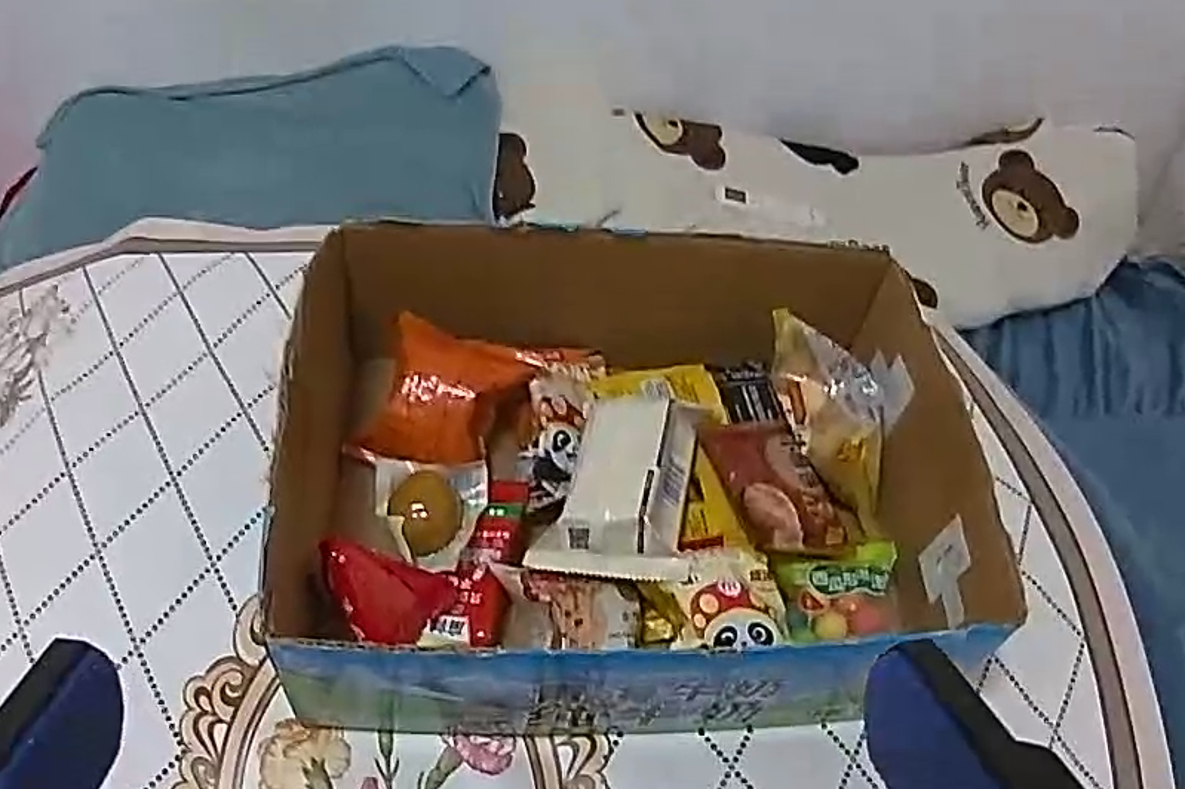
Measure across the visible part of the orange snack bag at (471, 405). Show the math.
Actual size ~ 7.0 cm
Opposite edges: (459, 465), (486, 341)
Size in the image = sqrt((486 - 459)**2 + (465 - 341)**2) = 127 px
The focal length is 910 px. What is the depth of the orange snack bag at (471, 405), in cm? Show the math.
Depth = focal length * actual size / size in the image = 910 * 7.0 / 127 = 50.2 cm
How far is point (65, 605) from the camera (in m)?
0.432
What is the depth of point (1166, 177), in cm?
123.6
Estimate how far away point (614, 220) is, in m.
1.188
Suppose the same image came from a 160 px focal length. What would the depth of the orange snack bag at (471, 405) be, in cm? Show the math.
Depth = focal length * actual size / size in the image = 160 * 7.0 / 127 = 8.8 cm
